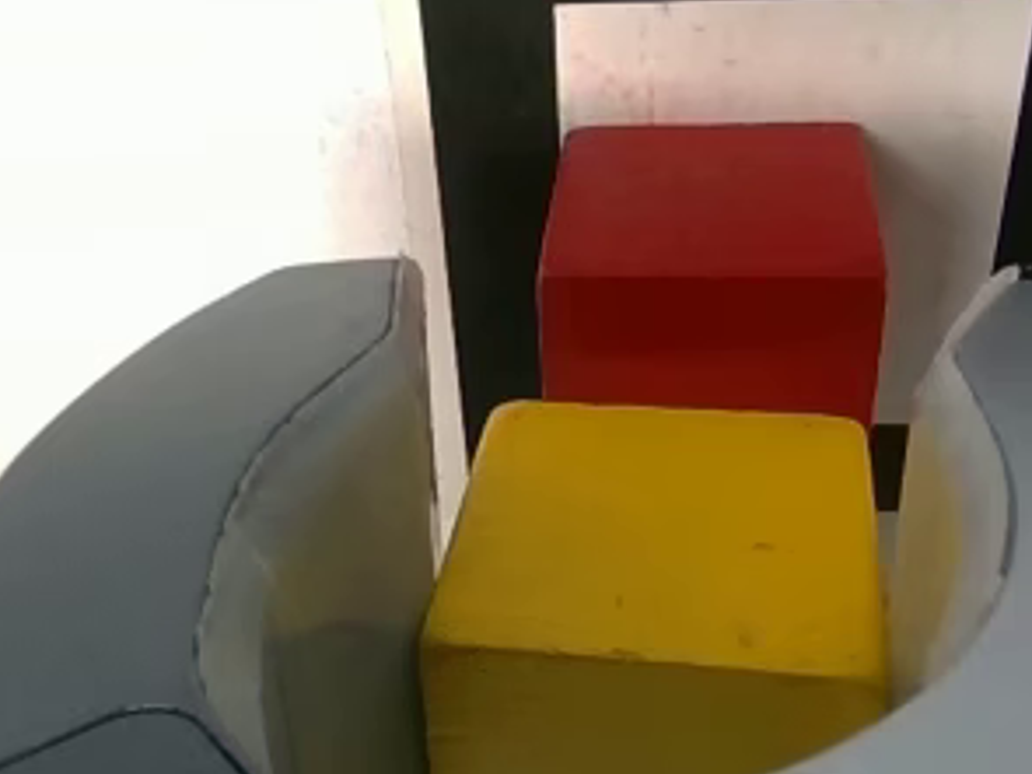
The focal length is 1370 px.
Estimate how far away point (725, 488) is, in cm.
12.7
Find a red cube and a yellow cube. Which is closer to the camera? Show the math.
Red cube: at (715, 274), depth: about 15.6 cm
Yellow cube: at (722, 562), depth: about 11.9 cm
Comparison: 11.9 < 15.6
Closer to the camera: yellow cube
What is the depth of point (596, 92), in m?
0.187
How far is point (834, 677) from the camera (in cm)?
10.8
